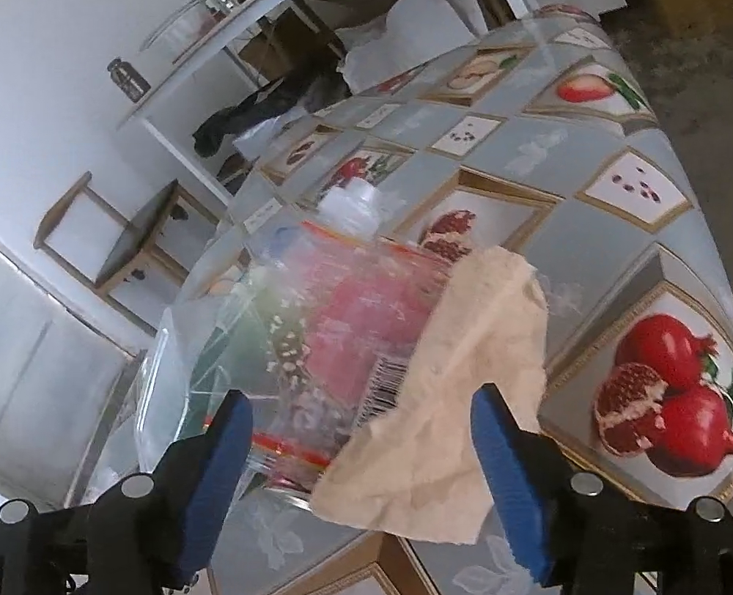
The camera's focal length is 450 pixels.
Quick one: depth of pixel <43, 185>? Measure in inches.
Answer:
Around 55.8 inches.
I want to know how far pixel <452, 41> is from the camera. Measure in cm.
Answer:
Looks like 128.9 centimeters.
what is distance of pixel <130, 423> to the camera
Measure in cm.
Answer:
About 45.2 centimeters.
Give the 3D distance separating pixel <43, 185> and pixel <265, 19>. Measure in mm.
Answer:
1153 millimeters or so.
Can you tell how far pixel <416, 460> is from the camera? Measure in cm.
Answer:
I'd say 16.9 centimeters.
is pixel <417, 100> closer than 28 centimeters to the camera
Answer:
Nope.
